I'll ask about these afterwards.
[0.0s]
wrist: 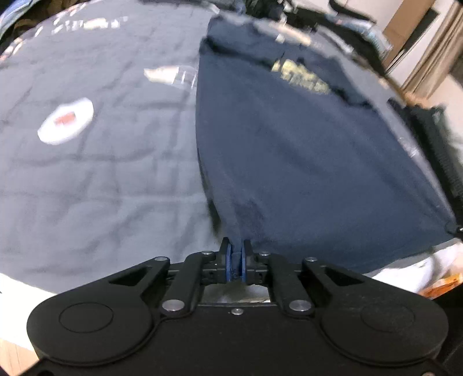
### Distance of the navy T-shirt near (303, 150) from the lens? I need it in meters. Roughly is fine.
Somewhere near 0.25 meters.

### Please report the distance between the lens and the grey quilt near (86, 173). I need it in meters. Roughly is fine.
It's 0.16 meters away.

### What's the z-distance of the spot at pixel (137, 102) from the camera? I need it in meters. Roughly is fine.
Around 0.21 meters.

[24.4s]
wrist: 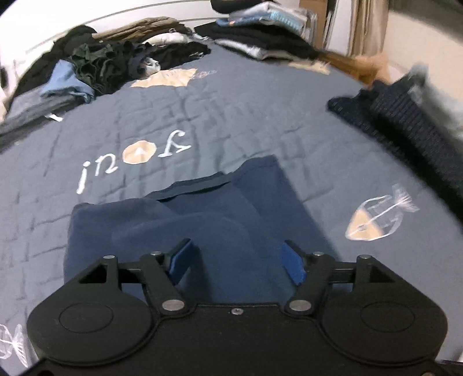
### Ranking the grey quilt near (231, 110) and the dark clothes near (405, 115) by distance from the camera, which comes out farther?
I'd go with the grey quilt.

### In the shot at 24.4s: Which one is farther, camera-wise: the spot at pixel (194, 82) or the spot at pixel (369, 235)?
That would be the spot at pixel (194, 82).

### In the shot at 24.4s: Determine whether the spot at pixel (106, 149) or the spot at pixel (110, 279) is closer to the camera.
The spot at pixel (110, 279) is the nearer one.

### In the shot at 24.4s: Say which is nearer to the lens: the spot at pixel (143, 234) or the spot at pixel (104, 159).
The spot at pixel (143, 234) is in front.

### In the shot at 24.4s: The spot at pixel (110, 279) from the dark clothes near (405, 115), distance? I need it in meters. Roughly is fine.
Straight line: 0.43 meters.

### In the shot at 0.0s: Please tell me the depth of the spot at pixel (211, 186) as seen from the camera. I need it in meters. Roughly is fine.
0.18 meters.

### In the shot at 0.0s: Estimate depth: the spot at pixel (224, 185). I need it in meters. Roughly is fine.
The depth is 0.19 meters.

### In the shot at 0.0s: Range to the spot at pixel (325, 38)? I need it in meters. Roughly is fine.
I'd estimate 0.93 meters.

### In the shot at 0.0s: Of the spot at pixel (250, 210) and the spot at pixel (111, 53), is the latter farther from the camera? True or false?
True.

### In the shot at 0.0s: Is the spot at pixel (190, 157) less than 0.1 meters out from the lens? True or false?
False.

